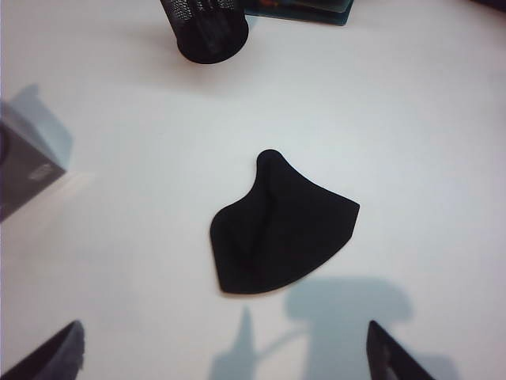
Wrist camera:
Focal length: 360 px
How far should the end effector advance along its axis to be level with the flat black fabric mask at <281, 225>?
~18.0 centimeters
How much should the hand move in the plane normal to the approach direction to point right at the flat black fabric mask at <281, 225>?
right: 2.5 centimeters; down: 10.2 centimeters
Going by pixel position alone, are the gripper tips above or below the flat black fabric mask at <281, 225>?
below
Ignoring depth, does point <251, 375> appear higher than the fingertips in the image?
no
